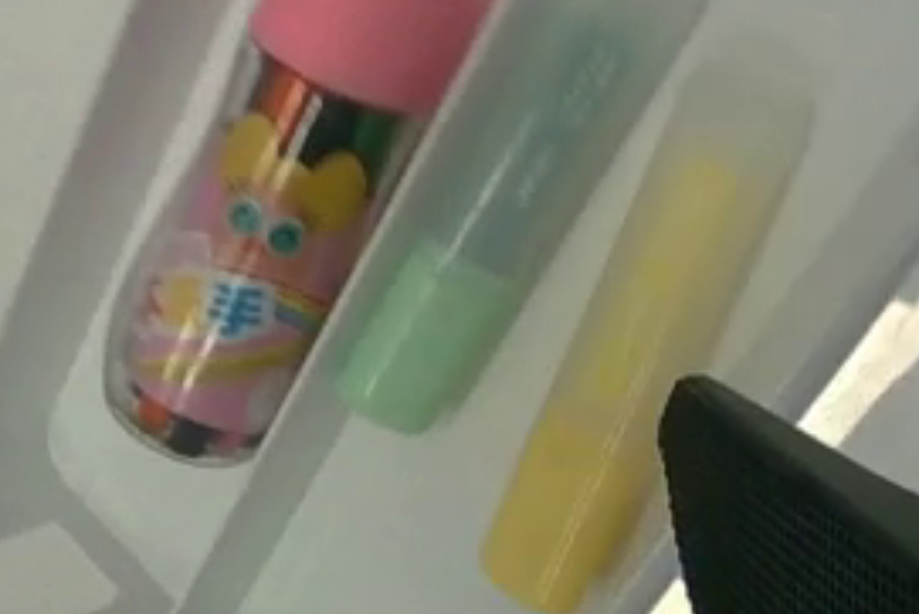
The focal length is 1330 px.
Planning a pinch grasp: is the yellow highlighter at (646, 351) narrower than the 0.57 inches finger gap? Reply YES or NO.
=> NO
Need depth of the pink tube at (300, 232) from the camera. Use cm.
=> 27 centimetres
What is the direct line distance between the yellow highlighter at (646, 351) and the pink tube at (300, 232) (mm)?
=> 73 millimetres
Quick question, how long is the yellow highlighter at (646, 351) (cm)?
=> 12 centimetres
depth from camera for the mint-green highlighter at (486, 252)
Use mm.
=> 269 millimetres
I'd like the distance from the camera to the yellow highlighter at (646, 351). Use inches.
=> 10 inches
